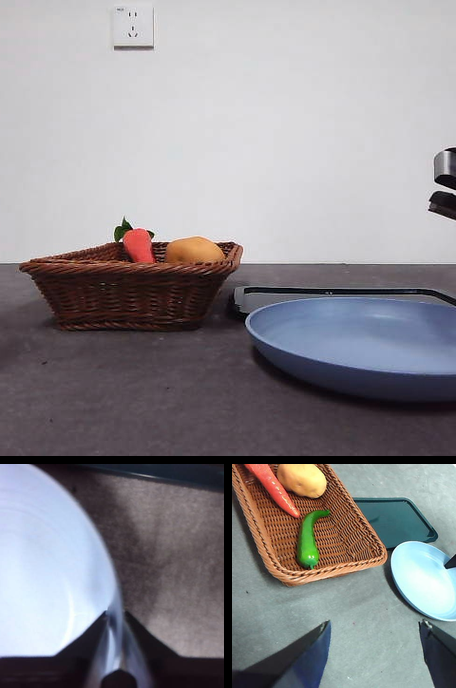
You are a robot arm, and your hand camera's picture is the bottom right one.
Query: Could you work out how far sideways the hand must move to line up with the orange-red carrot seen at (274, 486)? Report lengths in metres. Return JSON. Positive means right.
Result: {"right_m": -0.170}
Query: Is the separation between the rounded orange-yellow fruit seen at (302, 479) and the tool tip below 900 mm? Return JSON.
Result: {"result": true}
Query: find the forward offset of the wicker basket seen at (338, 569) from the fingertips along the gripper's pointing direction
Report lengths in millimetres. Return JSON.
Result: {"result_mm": 188}
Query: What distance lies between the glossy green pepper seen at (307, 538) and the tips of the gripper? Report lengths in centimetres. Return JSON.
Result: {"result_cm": 26.5}
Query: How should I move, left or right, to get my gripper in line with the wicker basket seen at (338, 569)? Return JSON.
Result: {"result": "left"}
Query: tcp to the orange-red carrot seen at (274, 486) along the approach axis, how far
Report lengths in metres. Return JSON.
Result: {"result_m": 0.295}
